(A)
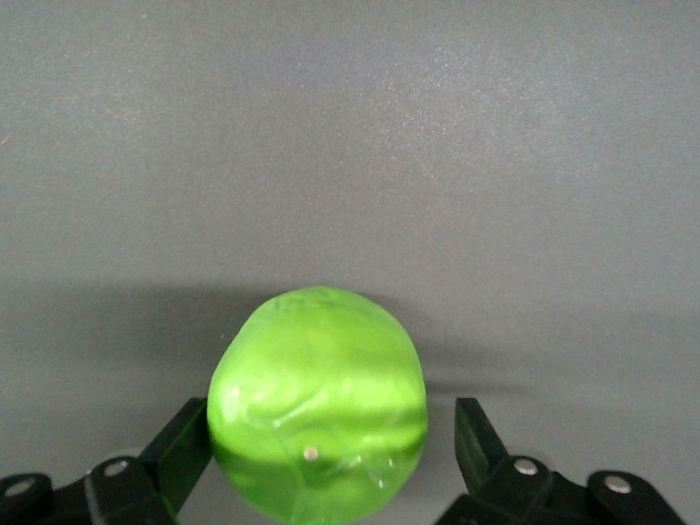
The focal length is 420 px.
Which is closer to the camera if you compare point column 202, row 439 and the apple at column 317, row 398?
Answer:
the apple at column 317, row 398
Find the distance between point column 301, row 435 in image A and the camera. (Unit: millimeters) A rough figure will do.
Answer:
116 mm
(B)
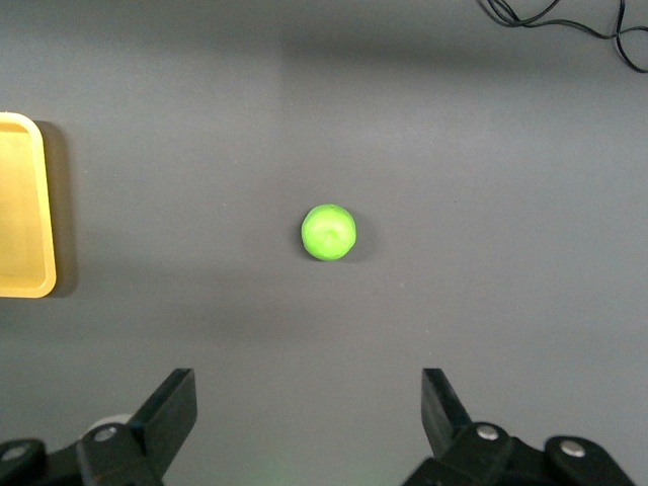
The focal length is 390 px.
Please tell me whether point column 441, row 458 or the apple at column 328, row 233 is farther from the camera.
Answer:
the apple at column 328, row 233
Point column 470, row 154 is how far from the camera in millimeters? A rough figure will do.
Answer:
567 mm
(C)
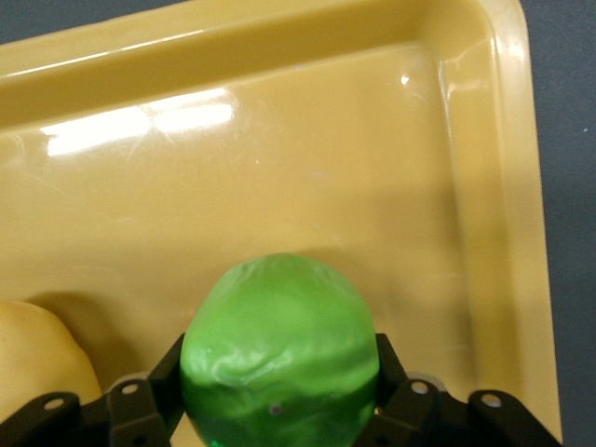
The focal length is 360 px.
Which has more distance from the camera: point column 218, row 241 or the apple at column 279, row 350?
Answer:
point column 218, row 241
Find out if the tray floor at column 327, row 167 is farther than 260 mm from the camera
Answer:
no
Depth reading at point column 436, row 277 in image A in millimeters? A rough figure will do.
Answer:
187 mm
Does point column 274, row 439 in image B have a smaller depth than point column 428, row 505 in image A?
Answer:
no
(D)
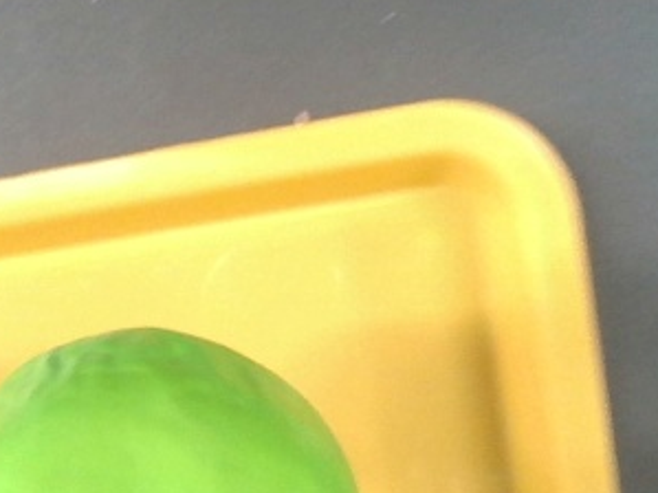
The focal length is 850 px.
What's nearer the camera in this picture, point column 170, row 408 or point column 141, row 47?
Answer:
point column 170, row 408
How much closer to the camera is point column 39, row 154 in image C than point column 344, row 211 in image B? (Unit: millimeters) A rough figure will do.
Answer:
373 mm
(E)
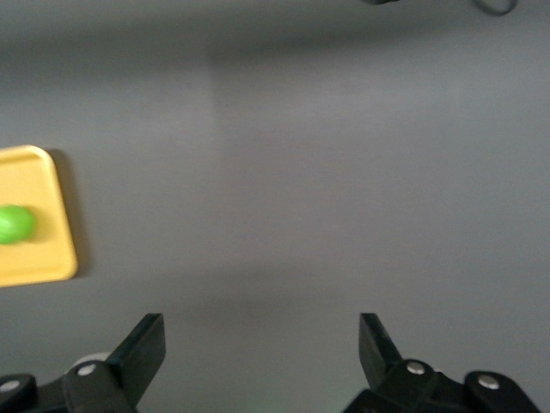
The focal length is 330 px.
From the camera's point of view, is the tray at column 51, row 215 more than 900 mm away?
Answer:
no
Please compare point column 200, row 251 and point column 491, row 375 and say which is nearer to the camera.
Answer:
point column 491, row 375
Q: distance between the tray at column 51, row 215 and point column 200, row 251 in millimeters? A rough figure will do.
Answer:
315 mm
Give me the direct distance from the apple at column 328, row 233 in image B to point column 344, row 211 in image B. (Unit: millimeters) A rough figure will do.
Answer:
51 mm
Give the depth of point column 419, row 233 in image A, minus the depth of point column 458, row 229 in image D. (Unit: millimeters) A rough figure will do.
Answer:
-87 mm
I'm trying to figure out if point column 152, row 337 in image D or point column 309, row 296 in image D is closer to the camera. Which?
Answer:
point column 152, row 337 in image D
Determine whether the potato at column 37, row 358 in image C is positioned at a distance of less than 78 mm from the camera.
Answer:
no
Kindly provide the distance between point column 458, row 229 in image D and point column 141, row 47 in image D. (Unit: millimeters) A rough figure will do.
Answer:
115 mm
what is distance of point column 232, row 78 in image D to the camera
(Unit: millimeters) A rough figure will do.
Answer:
270 mm
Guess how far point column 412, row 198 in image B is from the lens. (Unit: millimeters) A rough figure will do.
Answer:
580 mm
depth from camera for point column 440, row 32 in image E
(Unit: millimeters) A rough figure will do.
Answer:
558 mm
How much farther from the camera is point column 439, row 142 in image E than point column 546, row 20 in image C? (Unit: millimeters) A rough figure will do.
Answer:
424 mm
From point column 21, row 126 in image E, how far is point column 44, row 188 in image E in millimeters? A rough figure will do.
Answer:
129 mm
